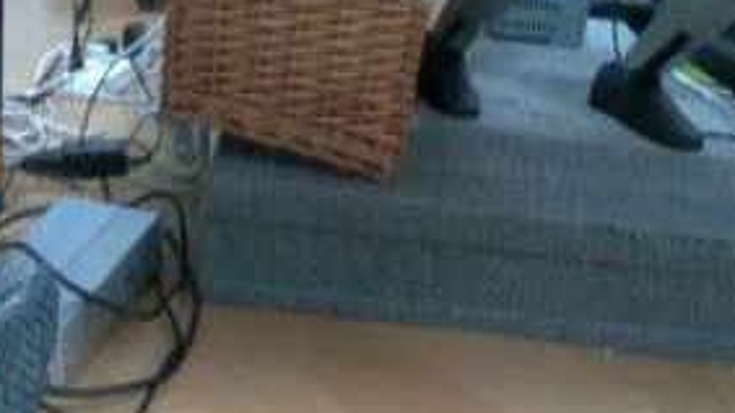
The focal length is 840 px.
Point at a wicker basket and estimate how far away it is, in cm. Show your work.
Pixel: (294, 35)
Edge pixels: (169, 9), (414, 79)
Size in the image = sqrt((414 - 169)^2 + (79 - 9)^2) = 255 px
Physical size: about 28.5 cm
Distance = focal length * physical size / size in the image = 840 * 28.5 / 255 = 93.9 cm
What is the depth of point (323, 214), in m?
0.957
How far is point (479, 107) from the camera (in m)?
1.214
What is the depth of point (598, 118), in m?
1.264
